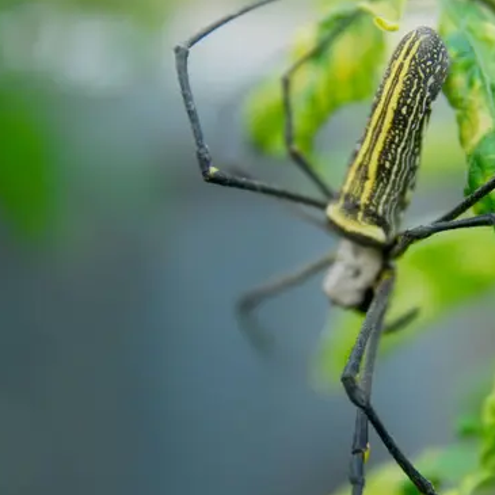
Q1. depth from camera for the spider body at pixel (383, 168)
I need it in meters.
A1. ~0.177 meters

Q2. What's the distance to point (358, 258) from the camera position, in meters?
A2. ~0.191 meters

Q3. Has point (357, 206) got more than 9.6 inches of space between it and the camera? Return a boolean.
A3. false

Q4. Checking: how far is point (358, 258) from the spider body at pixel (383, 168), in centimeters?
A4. ~1.9 centimeters

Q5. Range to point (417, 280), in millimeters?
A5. ~227 millimeters

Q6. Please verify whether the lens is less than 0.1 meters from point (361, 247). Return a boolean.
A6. false

